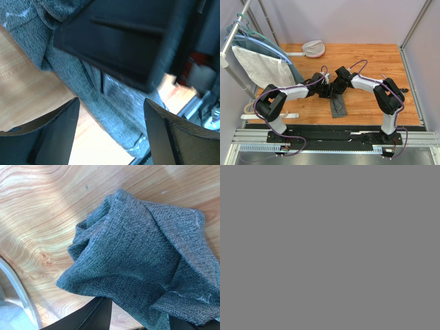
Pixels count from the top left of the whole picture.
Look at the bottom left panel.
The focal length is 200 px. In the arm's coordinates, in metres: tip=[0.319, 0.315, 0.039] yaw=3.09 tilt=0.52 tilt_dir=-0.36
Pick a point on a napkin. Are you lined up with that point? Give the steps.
Napkin: at (144, 254)
Where the gripper would land: (138, 295)
Gap right in the image ~ 0.007 m
Gap up in the image ~ 0.043 m
Image right, in the arm's axes = (cos(yaw), sin(yaw)) = (cos(3.09), sin(3.09)) = (-0.999, 0.052)
Image up, in the arm's axes = (-sin(yaw), cos(yaw)) = (-0.052, -0.999)
Move = gap right * image right + gap up * image up = 0.007 * (-0.999, 0.052) + 0.043 * (-0.052, -0.999) = (-0.009, -0.043) m
New position = tip + move = (0.319, 0.315) + (-0.009, -0.043) = (0.310, 0.272) m
Distance to move = sqrt((-0.009)**2 + (-0.043)**2) = 0.044 m
Lined up (within 0.02 m)? 0.044 >= 0.02, so no
